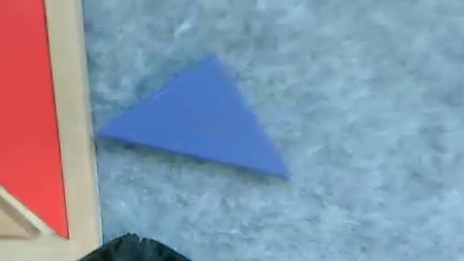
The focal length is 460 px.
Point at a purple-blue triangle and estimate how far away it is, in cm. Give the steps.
Pixel: (200, 119)
Edge pixels: (193, 156), (215, 57)
Size in the image = √((215 − 193)² + (156 − 57)²) = 101 px
Physical size ≈ 3.2 cm
Distance = focal length × physical size / size in the image = 460 × 3.2 / 101 = 14.6 cm
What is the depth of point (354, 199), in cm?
16.3
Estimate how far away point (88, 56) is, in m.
0.16
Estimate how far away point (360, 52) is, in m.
0.15
